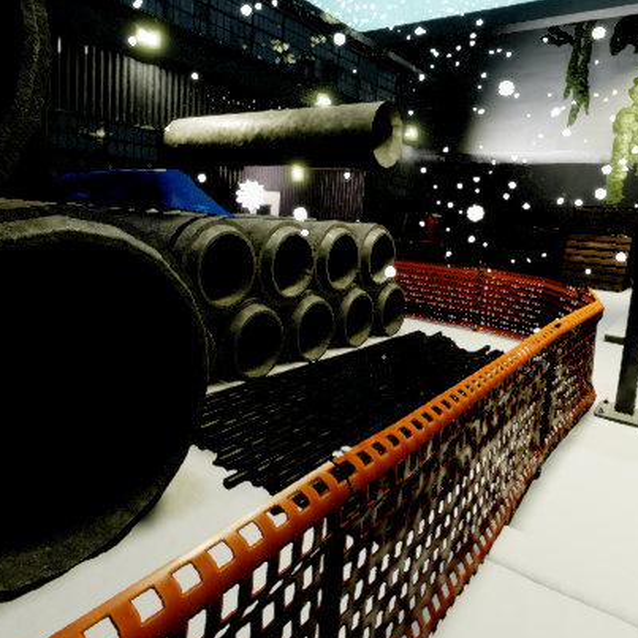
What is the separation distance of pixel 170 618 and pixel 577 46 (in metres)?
23.8

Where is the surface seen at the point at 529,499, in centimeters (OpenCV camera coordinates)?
(155, 130, 386)

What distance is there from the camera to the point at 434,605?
2.58 metres

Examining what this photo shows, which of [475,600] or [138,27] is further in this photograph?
[138,27]

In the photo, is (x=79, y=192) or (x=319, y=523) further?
(x=79, y=192)

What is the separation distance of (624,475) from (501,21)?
2116cm

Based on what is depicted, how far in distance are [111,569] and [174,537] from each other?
15.0 inches

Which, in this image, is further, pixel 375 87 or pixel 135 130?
pixel 375 87

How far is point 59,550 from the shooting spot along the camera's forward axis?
2.96m

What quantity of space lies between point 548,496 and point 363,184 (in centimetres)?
1504

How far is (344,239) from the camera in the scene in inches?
286

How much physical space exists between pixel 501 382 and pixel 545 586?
1070 millimetres

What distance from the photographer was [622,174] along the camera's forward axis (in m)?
18.9

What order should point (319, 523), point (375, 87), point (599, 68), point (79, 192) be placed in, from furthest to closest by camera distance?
point (599, 68) → point (375, 87) → point (79, 192) → point (319, 523)

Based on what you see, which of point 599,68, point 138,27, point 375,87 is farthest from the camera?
point 599,68

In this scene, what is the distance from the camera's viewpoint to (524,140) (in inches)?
823

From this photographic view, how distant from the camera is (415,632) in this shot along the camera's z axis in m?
2.42

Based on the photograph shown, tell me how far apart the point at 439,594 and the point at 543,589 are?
0.67 metres

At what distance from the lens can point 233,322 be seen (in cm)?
566

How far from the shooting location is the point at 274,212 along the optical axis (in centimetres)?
1715

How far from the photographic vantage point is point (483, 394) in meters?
2.50

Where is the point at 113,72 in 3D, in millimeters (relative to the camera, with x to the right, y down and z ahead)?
(-4092, -4936, 9646)

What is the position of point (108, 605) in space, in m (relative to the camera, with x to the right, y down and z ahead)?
(-0.40, 0.53, 1.01)
